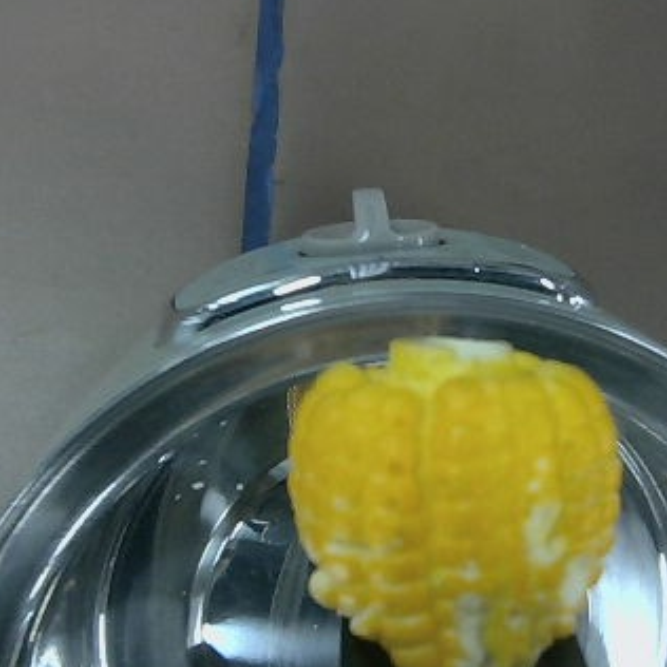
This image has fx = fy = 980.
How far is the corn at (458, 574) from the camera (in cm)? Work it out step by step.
Physical size ≈ 3.9 cm
Edge pixels: (313, 574), (598, 574)
Size in pixels = 598 - 313 = 285 px
Depth = focal length · physical size / size in pixels = 980 · 3.9 / 285 = 13.4 cm
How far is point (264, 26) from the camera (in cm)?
34.7
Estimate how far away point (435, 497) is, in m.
0.126
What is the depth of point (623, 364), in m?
0.233
